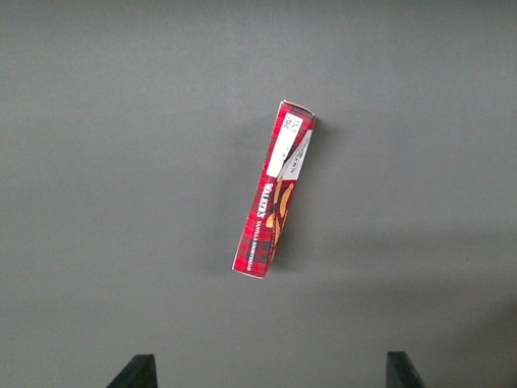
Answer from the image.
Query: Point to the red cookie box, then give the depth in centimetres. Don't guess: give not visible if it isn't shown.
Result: (276, 194), 47.2 cm
